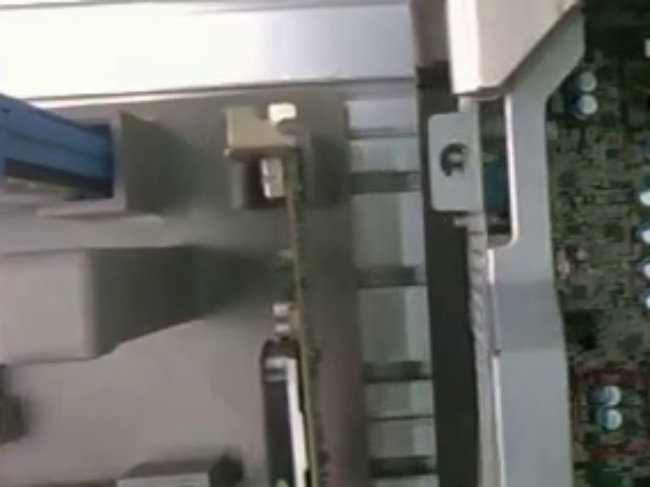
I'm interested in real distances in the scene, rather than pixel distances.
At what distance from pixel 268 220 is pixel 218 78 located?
2.53 inches

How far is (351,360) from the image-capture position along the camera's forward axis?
379 millimetres

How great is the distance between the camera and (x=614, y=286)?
1.145ft

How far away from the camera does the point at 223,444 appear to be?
0.381 metres

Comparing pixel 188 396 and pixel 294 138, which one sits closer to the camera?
pixel 294 138

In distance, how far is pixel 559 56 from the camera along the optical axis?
22.0cm

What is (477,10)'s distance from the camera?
211 mm

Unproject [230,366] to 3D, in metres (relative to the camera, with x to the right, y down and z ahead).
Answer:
(-0.037, 0.050, 0.380)

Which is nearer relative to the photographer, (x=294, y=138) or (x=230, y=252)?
(x=294, y=138)

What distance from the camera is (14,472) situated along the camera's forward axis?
1.283 ft

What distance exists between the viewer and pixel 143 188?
36.3cm

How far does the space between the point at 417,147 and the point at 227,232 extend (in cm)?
8.6

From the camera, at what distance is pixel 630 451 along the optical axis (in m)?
0.349

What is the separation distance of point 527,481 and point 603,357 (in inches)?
6.18

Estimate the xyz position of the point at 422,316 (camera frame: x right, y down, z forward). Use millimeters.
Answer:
(42, 31, 379)

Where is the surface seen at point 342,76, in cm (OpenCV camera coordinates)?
(0.8, -7.0, 38.0)

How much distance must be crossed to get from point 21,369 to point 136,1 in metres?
0.160

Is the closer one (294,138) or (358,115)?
(294,138)

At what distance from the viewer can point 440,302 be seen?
0.364 m

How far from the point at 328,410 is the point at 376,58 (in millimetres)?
148

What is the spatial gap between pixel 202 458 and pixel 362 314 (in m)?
0.087
